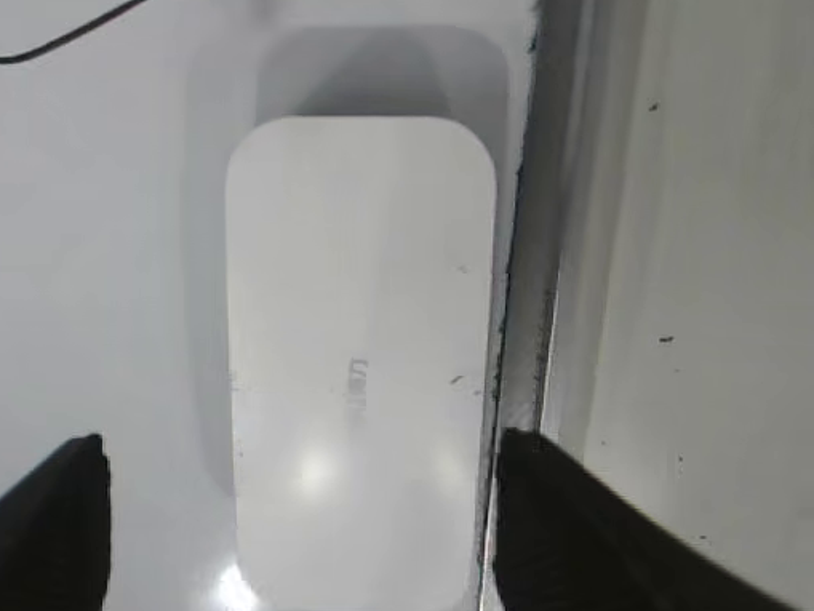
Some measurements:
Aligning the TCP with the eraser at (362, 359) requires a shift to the right.
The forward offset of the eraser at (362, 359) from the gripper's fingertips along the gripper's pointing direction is 7 cm.
